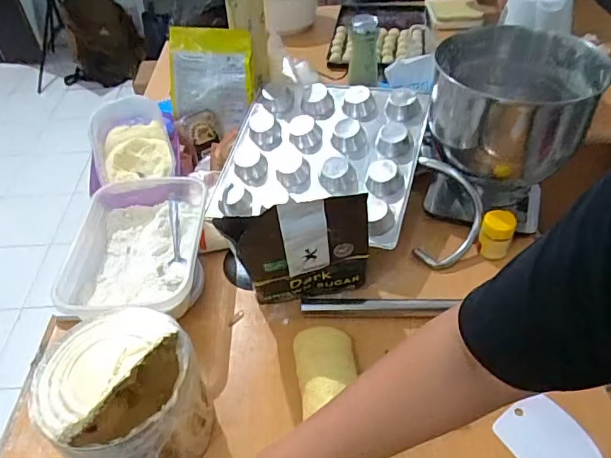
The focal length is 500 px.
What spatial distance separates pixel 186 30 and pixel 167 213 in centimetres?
32.8

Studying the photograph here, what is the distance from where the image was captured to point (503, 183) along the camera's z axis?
0.731 metres

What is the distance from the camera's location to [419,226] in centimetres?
75.6

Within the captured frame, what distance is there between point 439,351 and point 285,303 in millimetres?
310

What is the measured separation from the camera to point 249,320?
0.676m

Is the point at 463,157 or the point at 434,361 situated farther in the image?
the point at 463,157

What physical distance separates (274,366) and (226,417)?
0.094m

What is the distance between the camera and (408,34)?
3.960ft

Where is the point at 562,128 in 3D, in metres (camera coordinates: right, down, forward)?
(0.341, -0.132, 0.666)

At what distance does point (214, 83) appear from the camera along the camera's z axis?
2.893 feet

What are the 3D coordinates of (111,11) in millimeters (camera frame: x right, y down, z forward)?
(-900, -1006, 2349)

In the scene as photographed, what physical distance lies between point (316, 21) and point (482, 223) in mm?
847

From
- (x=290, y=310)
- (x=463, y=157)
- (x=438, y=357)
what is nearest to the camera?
(x=438, y=357)

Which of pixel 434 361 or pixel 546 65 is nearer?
pixel 434 361

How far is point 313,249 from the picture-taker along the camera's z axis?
0.589 metres

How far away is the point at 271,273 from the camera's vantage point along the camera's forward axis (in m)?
0.607

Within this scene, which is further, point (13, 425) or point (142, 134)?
point (142, 134)

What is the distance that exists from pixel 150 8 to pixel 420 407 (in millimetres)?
2291

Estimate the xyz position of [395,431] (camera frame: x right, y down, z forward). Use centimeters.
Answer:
(7.5, 16.8, 40.7)

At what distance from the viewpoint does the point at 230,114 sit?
0.895m

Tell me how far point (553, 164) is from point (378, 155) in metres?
0.249

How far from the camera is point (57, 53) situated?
2.421 metres

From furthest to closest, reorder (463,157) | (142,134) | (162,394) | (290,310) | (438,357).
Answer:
(142,134) → (463,157) → (290,310) → (162,394) → (438,357)
